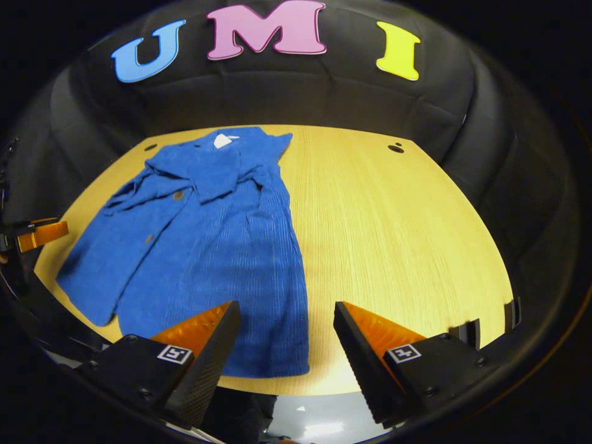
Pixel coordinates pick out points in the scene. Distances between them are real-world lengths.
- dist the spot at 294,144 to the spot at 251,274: 43 centimeters
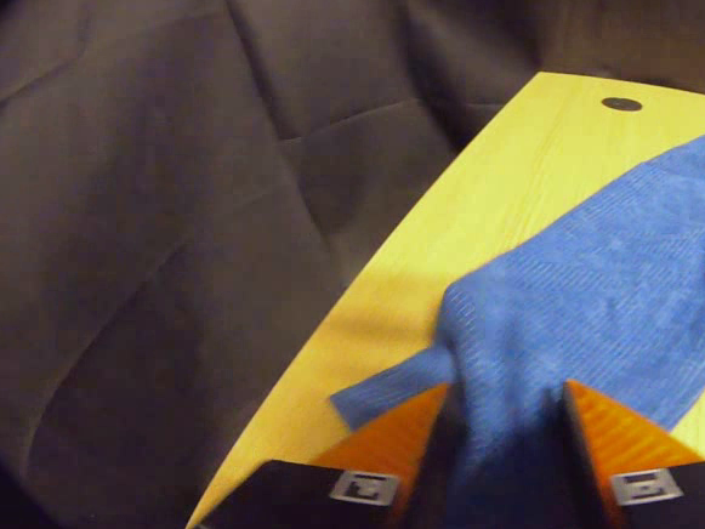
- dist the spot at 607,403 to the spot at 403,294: 13 centimeters
